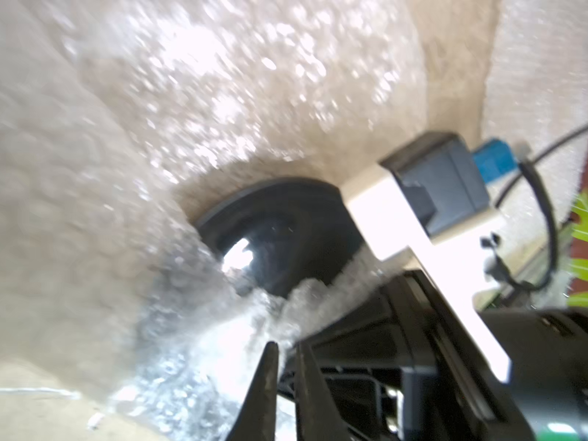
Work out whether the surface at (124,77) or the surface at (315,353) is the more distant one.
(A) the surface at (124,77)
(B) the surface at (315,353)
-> (B) the surface at (315,353)
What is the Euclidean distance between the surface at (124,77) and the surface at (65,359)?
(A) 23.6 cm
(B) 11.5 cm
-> (B) 11.5 cm
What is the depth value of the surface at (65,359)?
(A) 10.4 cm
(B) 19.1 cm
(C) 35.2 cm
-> (A) 10.4 cm
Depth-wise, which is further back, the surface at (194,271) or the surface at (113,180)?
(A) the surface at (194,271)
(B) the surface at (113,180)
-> (A) the surface at (194,271)
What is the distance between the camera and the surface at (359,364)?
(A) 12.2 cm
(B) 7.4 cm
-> (A) 12.2 cm
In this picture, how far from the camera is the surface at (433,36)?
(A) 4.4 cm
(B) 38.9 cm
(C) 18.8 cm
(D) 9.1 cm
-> (C) 18.8 cm
